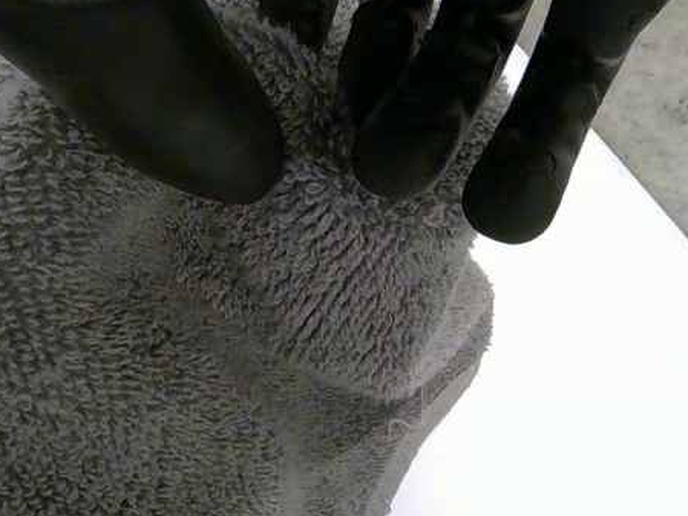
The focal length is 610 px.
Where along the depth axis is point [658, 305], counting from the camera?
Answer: 500 mm.
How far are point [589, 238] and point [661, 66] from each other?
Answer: 210 mm.
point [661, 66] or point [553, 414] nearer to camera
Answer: Point [553, 414].
